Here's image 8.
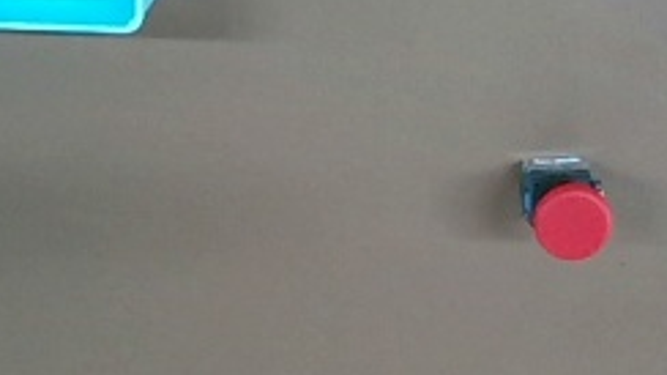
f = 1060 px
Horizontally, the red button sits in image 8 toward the right.
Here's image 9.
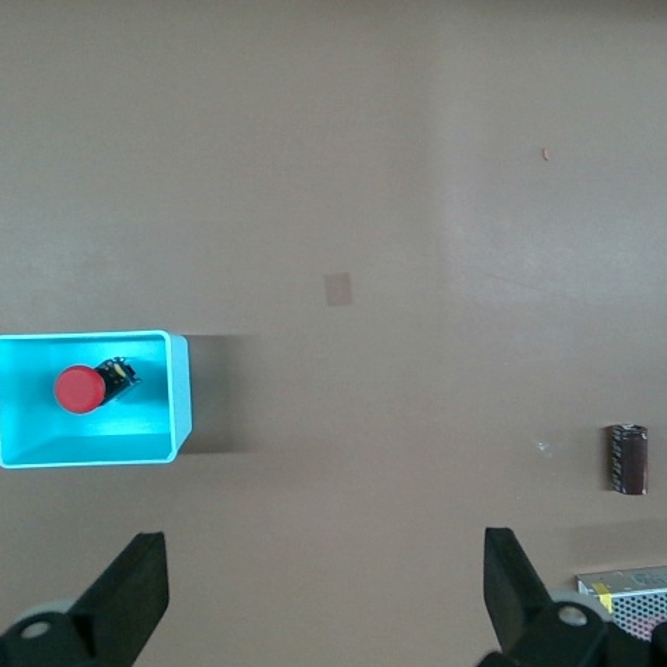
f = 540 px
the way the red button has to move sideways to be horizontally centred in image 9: right.
